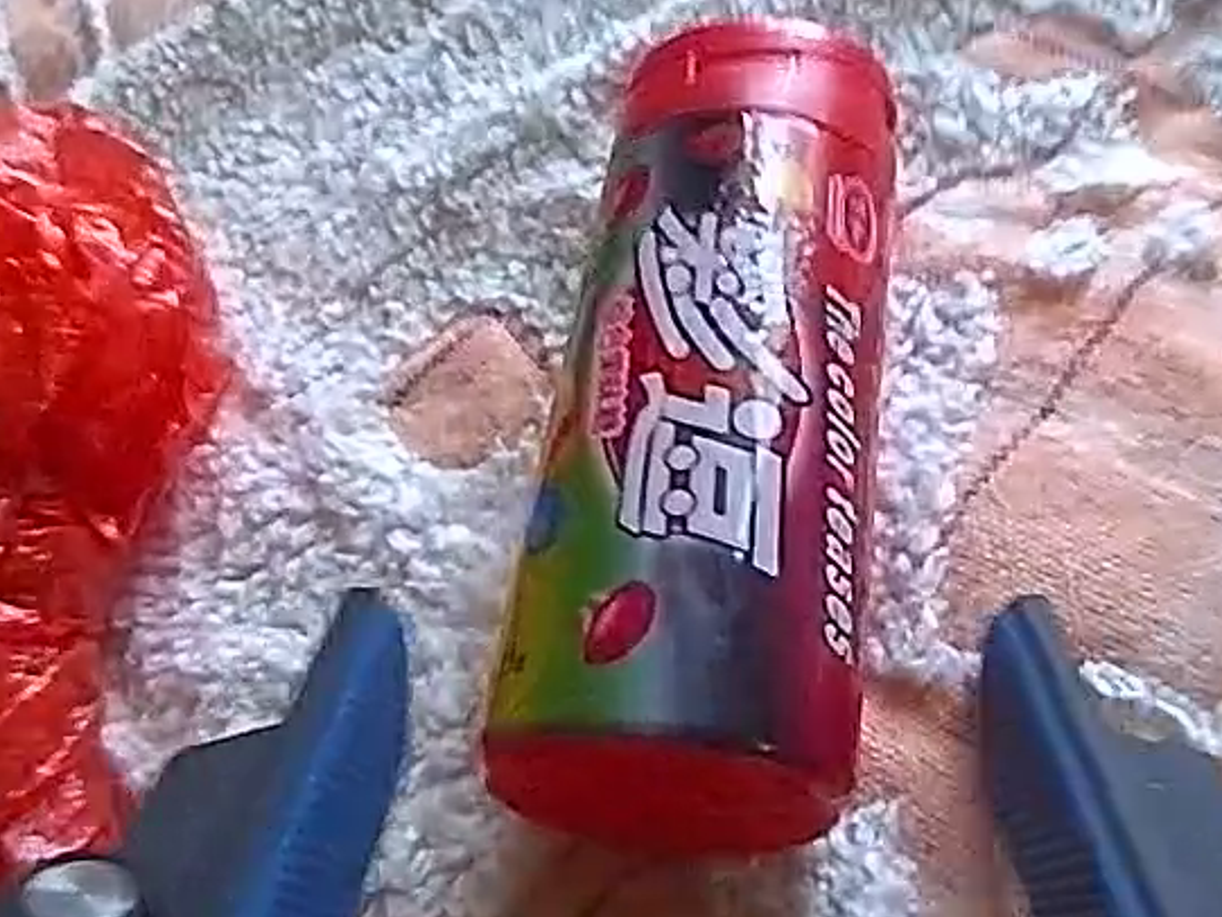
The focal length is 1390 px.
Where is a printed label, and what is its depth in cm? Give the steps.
Location: (719, 466)
Opposite edges: (559, 416), (865, 443)
Apparent size = √((865 - 559)² + (443 - 416)²) = 307 px
Actual size ≈ 3.0 cm
Distance = focal length × actual size / apparent size = 1390 × 3.0 / 307 = 13.6 cm
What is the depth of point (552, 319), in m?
0.183
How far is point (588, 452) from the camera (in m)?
0.130
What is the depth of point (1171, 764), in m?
0.092
